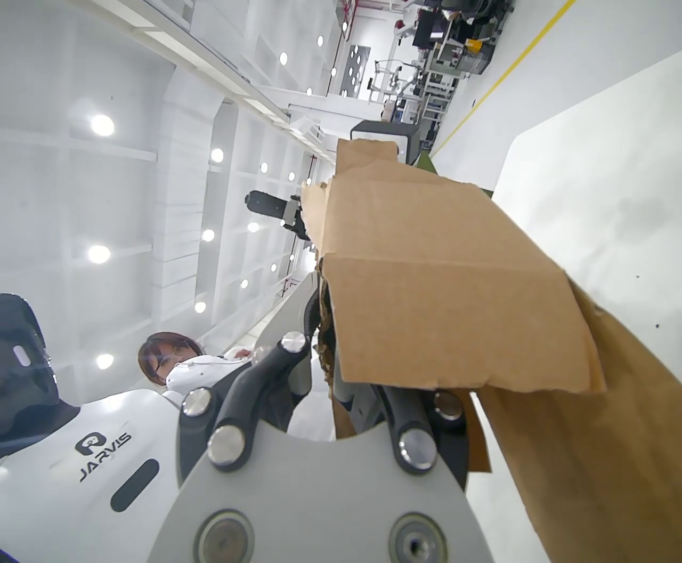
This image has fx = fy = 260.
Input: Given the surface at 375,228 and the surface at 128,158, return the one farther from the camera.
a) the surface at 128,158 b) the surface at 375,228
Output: a
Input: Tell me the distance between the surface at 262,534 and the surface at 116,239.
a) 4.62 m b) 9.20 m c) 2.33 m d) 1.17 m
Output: a
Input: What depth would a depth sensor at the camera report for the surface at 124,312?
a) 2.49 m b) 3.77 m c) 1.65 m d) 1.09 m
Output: b
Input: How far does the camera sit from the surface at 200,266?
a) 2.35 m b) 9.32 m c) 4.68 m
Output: c
